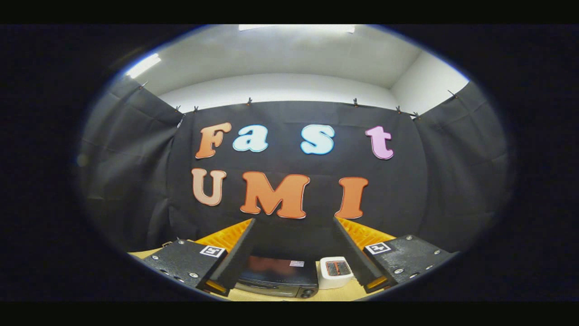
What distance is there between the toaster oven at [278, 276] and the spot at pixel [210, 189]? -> about 0.685 m
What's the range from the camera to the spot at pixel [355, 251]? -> about 0.080 m
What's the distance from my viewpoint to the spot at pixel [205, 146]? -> about 0.856 m
